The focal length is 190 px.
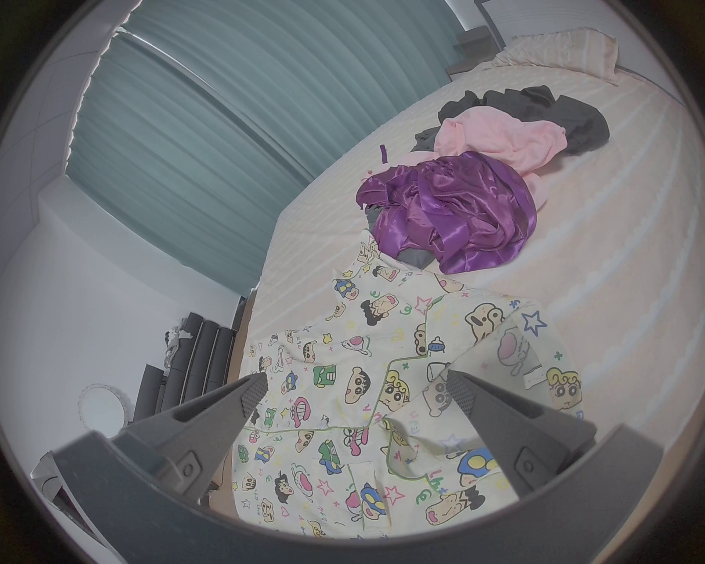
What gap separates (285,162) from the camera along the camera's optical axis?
1254 mm

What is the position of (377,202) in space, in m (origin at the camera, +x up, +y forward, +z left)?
(0.161, 0.368, -0.051)

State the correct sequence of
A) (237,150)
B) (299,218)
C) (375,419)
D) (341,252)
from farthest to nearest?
1. (237,150)
2. (299,218)
3. (341,252)
4. (375,419)

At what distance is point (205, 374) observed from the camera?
54.49 inches

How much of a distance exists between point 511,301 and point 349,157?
1010 mm

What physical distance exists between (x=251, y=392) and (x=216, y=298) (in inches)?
91.49

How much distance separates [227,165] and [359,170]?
121.7 centimetres

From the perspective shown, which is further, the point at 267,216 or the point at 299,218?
the point at 267,216

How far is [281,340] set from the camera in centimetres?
41.6

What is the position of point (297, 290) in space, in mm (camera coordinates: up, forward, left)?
(-23, 496, 145)

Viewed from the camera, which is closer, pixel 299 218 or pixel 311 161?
pixel 299 218

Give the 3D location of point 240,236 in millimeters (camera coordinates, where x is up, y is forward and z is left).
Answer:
(441, 1654, 1082)

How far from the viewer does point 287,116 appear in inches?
39.53

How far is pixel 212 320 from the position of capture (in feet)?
5.66

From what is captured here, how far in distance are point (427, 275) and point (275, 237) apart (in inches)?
36.89

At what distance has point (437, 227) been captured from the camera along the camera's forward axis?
0.22 m

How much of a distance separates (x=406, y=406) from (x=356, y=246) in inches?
12.71

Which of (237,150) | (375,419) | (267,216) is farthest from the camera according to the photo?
(267,216)

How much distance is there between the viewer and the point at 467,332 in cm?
17.6

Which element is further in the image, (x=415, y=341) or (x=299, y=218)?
(x=299, y=218)

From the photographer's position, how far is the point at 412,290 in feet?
0.79

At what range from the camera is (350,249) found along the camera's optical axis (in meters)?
0.43

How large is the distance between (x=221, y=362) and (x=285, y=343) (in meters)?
1.75
